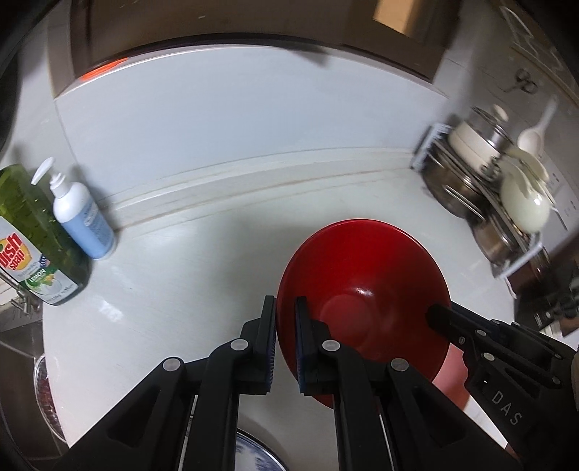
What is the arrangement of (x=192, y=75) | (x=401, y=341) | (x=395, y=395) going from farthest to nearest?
1. (x=192, y=75)
2. (x=401, y=341)
3. (x=395, y=395)

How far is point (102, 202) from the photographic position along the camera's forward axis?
247mm

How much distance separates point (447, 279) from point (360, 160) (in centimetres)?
29.5

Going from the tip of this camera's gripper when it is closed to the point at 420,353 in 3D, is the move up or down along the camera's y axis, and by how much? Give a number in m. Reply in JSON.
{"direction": "down", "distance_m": 0.033}

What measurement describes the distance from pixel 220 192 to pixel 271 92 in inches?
6.83

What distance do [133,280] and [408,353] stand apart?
318 mm

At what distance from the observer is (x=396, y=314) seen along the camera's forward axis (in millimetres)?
141

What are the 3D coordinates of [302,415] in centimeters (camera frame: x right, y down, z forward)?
(1.7, 18.8, 19.3)

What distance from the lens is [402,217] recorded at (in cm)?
39.8

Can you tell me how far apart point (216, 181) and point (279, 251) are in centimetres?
14.5

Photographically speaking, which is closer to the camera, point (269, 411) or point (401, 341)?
point (401, 341)

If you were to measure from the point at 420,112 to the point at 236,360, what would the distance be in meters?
0.564

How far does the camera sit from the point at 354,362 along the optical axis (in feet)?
0.207

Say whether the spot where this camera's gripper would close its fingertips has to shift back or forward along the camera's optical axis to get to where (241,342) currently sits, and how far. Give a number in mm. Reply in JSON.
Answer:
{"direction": "back", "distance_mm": 55}

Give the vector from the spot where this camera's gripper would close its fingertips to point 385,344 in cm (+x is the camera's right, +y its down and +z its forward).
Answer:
(7.1, 3.6, 0.6)

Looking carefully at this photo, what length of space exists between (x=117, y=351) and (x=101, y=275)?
11.7 cm

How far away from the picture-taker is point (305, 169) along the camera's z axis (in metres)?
0.382

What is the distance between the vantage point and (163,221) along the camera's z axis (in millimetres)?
309

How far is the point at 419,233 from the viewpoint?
0.383 meters

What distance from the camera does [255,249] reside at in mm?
307

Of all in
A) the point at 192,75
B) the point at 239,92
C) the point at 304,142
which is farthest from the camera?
the point at 304,142

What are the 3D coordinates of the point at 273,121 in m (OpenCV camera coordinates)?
(-0.019, -0.182, 0.290)

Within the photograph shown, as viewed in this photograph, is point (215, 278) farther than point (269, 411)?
Yes

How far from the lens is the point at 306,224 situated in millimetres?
347

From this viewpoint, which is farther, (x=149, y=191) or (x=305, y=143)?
(x=305, y=143)

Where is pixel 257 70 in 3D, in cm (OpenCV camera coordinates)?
(-3.7, -21.8, 21.3)

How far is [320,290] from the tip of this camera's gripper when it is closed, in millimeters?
24
